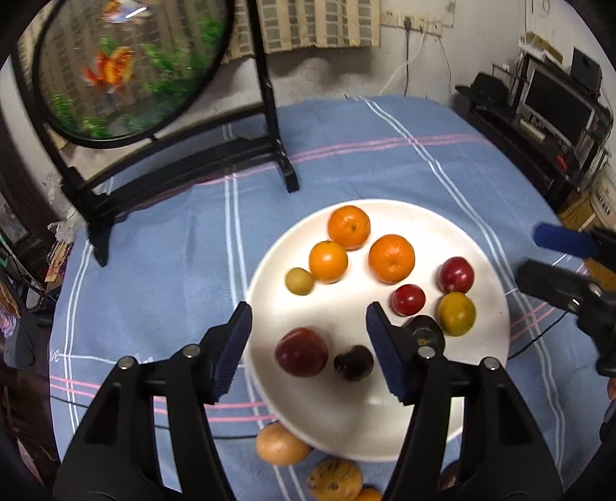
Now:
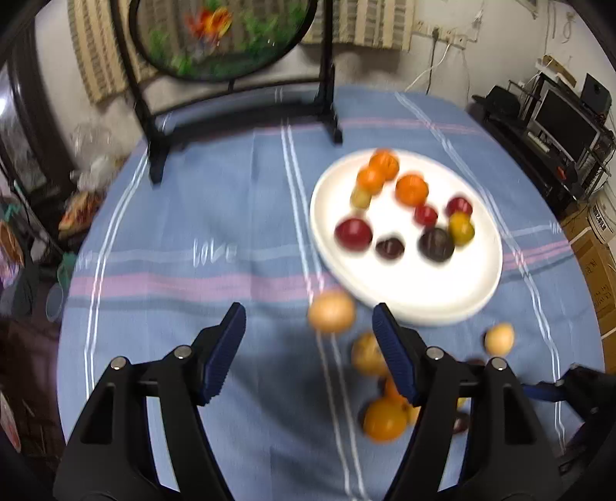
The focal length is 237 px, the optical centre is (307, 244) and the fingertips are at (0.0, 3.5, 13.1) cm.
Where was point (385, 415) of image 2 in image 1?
out of view
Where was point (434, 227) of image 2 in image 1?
[419, 315]
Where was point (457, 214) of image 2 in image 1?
[453, 294]
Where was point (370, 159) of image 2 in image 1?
[328, 223]
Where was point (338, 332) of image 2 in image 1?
[291, 465]
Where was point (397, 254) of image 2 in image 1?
[363, 372]
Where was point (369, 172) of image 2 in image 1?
[324, 252]
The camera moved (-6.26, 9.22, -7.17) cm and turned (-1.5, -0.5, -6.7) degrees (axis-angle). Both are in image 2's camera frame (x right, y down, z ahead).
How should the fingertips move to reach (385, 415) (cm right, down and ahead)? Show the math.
Same point in image 1: out of view, so can't triangulate
Depth by eye ≈ 14.9 cm
Right of the camera ≈ 6.4 cm
Down from the camera ≈ 14.0 cm
From the fingertips = (right, down, depth) - fingertips = (6.4, 14.0, 14.9) - (0.0, 3.5, 13.1) = (6.4, 10.5, 1.8) cm
Between the fingers? no
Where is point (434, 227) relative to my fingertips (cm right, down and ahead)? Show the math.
Same point in image 1: (419, 315)
Lens distortion: too large to triangulate
Depth by eye ≈ 25.0 cm
Right of the camera ≈ 14.9 cm
Down from the camera ≈ -2.0 cm
From the fingertips = (right, down, depth) - fingertips = (14.9, -2.0, 25.0) - (0.0, 3.5, 13.1) = (14.9, -5.5, 11.9) cm
Between the fingers? no
